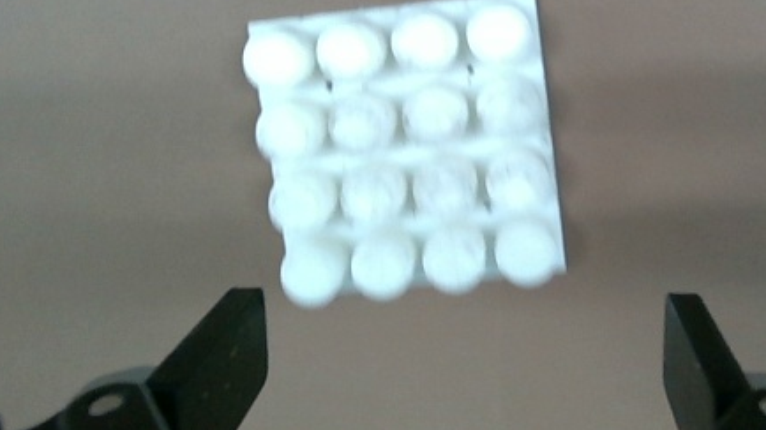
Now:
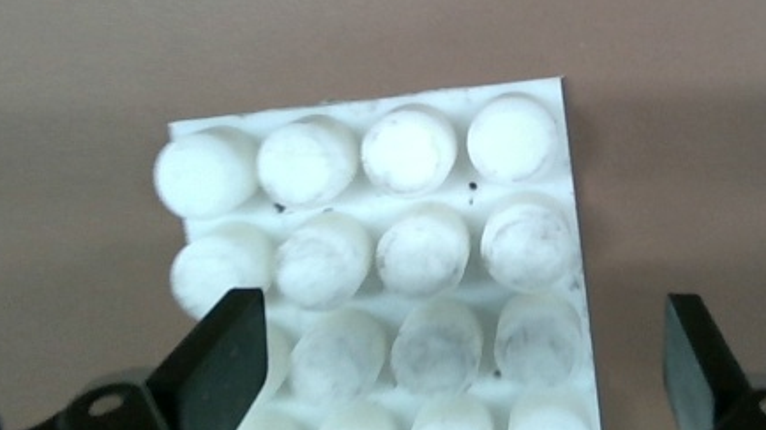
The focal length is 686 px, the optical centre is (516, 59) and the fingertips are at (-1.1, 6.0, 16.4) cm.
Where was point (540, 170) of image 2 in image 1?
[520, 55]
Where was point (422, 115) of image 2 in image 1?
[434, 14]
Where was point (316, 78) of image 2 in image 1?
out of view
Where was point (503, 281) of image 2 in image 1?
[493, 133]
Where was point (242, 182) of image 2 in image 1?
[304, 65]
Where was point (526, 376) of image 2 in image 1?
[509, 201]
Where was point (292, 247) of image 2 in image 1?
[342, 110]
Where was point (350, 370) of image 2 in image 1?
[384, 197]
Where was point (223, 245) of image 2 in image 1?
[293, 108]
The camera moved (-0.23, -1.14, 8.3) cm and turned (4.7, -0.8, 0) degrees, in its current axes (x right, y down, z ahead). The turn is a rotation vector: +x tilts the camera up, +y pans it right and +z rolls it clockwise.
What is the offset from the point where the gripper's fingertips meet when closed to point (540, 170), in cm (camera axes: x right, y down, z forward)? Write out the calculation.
Same point in image 1: (520, 55)
Lens distortion: small
Without the rotation = (520, 55) rotated by (-4.7, 0.8, 0) degrees = (530, 111)
Shift in y = 111 - 170 = -59 px
Pixels from centre = 111 - 59 = 52 px
Depth = (focal length * move down - pixels from centre * move ahead) / shift = (686 * (-1.14) - 52 * 8.3) / (-59) = (-782.04 - 431.6) / (-59) = -1213.64 / (-59) = 20.6 cm
Right of the camera = (x - centre x) * depth / focal length = (540 - 516) * 20.6 / 686 = 0.7 cm
Down from the camera = (y - centre y) * depth / focal length = (170 - 59) * 20.6 / 686 = 3.3 cm
Offset = (right, down, depth) - fingertips = (0.7, 3.3, 20.6) - (-1.1, 6.0, 16.4) = (1.8, -2.7, 4.2) cm
Would the fingertips close on that exact spot? no
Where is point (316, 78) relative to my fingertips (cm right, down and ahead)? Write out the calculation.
Same point in image 1: out of view, so can't triangulate
Estimated depth ≈ 22.1 cm
Right of the camera = (x - centre x) * depth / focal length = (316 - 516) * 22.1 / 686 = -6.4 cm
Down from the camera = (y - centre y) * depth / focal length = (78 - 59) * 22.1 / 686 = 0.6 cm
Offset = (right, down, depth) - fingertips = (-6.4, 0.6, 22.1) - (-1.1, 6.0, 16.4) = (-5.3, -5.4, 5.7) cm
Would the fingertips close on that exact spot? no
